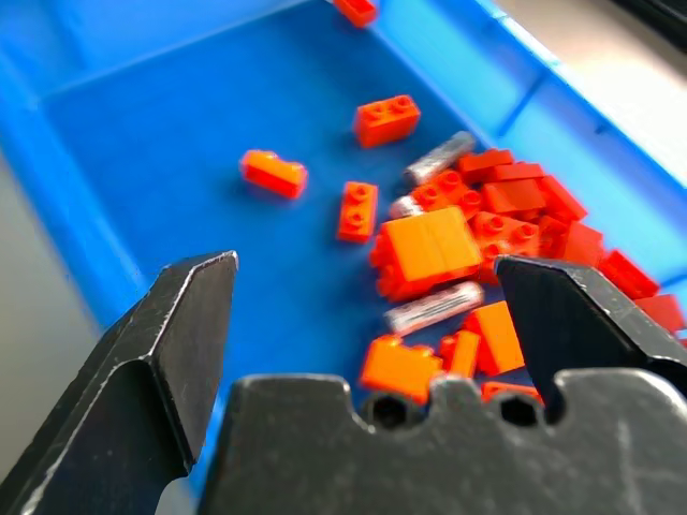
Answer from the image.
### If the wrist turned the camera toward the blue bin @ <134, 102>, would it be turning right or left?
left

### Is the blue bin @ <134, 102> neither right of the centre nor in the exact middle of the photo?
yes

